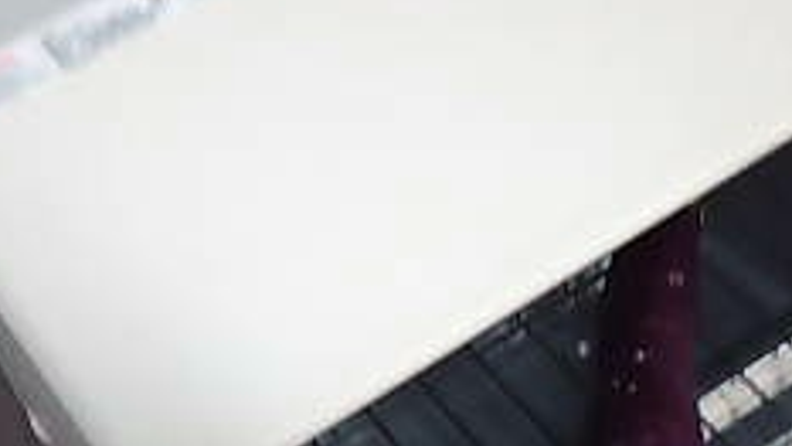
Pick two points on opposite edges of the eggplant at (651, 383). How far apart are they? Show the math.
Actual size ≈ 3.3 cm
Edge pixels: (596, 383), (695, 383)
Size in pixels = 695 - 596 = 99 px
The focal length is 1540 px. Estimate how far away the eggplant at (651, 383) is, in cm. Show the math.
Depth = focal length * actual size / size in pixels = 1540 * 3.3 / 99 = 51.3 cm
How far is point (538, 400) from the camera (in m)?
0.608
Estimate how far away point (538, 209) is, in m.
0.446
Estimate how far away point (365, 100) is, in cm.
48.3
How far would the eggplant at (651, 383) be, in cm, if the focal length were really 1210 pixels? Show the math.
Depth = focal length * actual size / size in pixels = 1210 * 3.3 / 99 = 40.3 cm
